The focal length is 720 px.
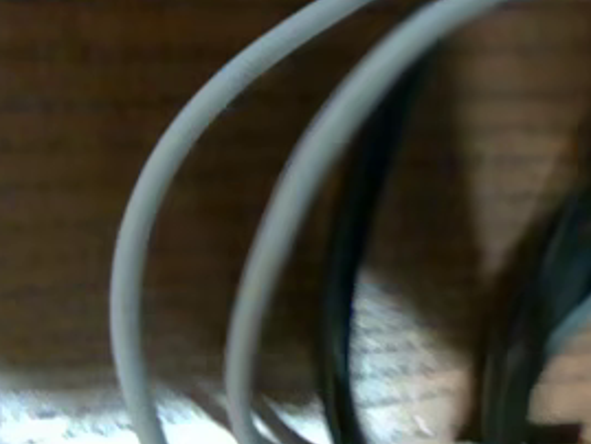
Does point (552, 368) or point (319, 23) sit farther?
point (552, 368)

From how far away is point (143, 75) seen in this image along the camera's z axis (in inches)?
3.38

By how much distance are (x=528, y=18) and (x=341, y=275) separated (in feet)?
0.137

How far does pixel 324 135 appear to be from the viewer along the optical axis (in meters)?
0.090

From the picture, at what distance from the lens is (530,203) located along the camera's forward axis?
9.9cm

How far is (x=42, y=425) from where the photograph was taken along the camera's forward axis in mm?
100

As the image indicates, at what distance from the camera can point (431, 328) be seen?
10.4 cm

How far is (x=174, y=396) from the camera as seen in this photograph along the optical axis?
0.102m

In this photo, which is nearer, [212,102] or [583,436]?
[212,102]

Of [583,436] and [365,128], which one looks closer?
[365,128]

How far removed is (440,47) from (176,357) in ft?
0.175

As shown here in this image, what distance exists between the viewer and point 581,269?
0.102m

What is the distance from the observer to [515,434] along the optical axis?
108 millimetres

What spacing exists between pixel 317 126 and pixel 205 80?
14mm

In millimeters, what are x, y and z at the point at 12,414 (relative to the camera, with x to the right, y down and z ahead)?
(-35, 25, 99)

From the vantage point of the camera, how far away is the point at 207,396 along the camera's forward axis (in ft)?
0.337

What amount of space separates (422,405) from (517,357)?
0.66 inches

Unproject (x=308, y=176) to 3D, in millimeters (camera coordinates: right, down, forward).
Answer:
(2, -6, 92)

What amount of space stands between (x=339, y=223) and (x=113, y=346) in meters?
0.033

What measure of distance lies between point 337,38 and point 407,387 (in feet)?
0.173

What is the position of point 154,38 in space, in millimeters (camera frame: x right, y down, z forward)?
(-15, -20, 85)
